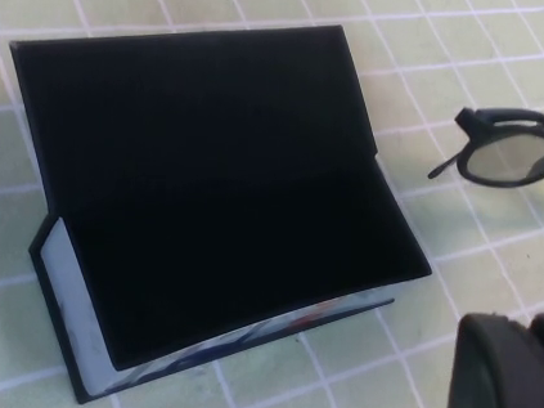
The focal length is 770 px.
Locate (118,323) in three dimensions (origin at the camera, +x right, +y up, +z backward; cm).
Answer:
(-5.4, -4.2, -26.9)

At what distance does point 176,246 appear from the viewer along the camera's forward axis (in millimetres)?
290

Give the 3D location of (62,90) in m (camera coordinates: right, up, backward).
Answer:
(-0.079, 0.043, -0.291)

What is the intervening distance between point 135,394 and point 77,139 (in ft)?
0.339

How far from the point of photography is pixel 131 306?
0.273 metres

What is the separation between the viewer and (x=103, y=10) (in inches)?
15.29

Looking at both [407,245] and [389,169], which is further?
[389,169]

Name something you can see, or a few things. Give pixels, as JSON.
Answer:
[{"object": "glasses", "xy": [536, 153]}]

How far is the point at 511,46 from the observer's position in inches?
21.06

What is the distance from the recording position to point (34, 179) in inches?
12.93

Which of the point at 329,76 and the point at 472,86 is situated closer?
the point at 329,76

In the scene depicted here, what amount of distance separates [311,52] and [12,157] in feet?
0.464

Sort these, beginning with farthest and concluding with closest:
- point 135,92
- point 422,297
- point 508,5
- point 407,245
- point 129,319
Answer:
point 508,5, point 422,297, point 407,245, point 135,92, point 129,319

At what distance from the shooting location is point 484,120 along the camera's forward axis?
1.288ft

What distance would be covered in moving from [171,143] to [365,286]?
0.099 metres

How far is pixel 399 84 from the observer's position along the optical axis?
1.515 ft

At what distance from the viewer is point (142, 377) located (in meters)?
0.295

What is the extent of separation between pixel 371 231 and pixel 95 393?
0.438 ft
